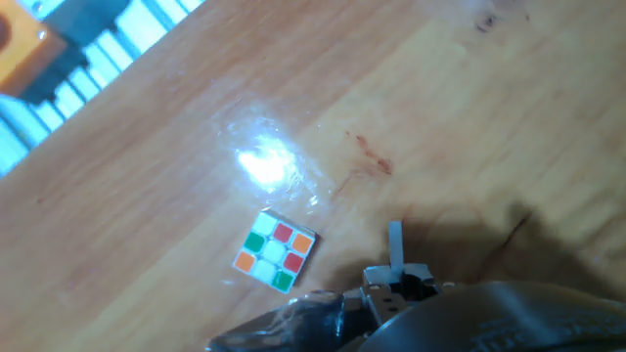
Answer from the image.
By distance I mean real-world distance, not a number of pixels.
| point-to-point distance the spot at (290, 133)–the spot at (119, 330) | 25.7 cm |
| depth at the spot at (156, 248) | 44.1 cm |
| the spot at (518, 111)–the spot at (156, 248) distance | 38.9 cm |
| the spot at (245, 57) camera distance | 44.9 cm |
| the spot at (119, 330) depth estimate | 43.7 cm |
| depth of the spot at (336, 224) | 44.5 cm |
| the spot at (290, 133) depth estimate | 44.7 cm |
